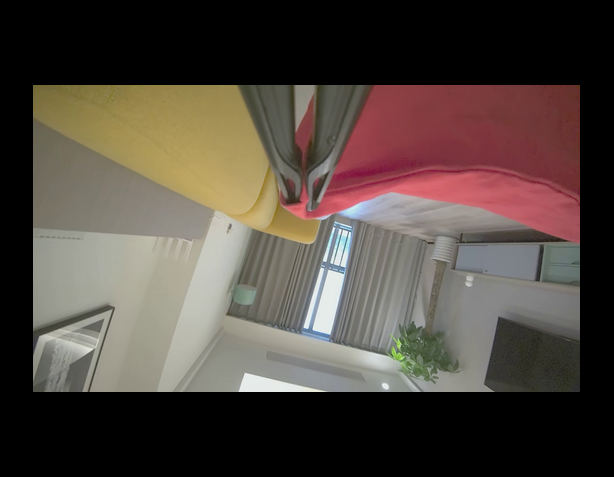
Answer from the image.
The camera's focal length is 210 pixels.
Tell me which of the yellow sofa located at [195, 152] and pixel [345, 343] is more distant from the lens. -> Pixel [345, 343].
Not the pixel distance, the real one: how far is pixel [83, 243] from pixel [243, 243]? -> 6.7 feet.
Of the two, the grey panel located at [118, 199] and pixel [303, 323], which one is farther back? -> Pixel [303, 323].
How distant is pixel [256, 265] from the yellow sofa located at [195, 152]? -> 9.9 feet.
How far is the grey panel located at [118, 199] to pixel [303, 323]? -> 10.6 feet.
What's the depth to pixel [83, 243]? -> 2.8 feet.
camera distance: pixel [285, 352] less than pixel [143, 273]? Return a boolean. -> False
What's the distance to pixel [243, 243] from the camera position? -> 9.4 feet.
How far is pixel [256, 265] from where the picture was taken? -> 10.9 feet.
